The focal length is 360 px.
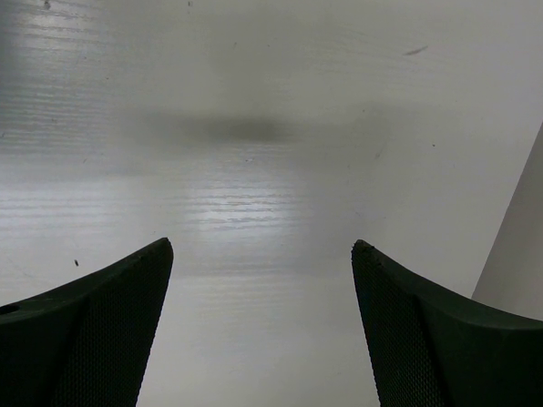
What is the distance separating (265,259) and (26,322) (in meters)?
0.16

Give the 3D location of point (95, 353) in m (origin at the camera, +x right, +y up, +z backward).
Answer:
(-0.043, -0.037, -0.088)

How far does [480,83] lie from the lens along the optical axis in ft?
0.68

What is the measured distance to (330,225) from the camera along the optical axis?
8.67 inches

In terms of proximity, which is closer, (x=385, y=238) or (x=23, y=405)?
(x=23, y=405)

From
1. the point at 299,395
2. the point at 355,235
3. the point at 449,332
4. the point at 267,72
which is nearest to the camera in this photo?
the point at 449,332

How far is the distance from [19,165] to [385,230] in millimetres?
205

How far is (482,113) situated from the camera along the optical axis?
0.21 metres

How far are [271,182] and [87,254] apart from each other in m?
0.10

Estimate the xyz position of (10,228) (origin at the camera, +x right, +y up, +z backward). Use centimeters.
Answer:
(-12.5, -1.2, -17.1)

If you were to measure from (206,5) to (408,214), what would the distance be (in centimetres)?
17.0

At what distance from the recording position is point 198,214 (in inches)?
7.63

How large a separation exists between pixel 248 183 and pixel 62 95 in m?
0.10

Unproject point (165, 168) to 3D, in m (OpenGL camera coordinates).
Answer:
(-0.053, 0.017, -0.178)

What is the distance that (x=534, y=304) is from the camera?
274 mm

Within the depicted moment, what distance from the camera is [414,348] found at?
8.1cm

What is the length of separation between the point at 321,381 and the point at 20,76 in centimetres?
27.7

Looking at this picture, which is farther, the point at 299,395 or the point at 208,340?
the point at 299,395

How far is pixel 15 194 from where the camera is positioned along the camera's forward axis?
16.5 cm

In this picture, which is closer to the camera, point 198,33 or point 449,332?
point 449,332

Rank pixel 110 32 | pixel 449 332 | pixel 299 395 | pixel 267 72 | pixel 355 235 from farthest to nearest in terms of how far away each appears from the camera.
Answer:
pixel 299 395 > pixel 355 235 > pixel 267 72 > pixel 110 32 > pixel 449 332

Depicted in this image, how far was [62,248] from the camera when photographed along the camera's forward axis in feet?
0.59

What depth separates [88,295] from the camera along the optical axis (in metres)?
0.09
